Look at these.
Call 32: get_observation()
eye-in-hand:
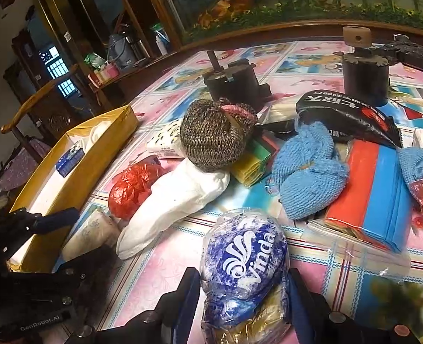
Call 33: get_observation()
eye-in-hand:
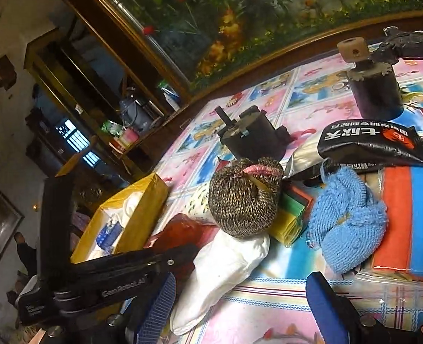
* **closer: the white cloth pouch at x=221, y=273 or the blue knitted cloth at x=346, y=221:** the blue knitted cloth
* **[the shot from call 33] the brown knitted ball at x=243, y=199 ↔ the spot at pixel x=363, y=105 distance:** 18.5 centimeters
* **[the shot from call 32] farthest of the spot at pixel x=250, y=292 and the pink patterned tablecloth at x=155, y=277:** the pink patterned tablecloth at x=155, y=277
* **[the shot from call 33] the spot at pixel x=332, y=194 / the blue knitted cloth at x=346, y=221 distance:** 1.9 centimeters
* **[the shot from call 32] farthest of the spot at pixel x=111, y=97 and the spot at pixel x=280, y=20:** the spot at pixel x=111, y=97
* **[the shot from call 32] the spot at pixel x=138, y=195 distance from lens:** 20.5 centimeters
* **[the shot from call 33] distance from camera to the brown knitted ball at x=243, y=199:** 15.1 centimeters
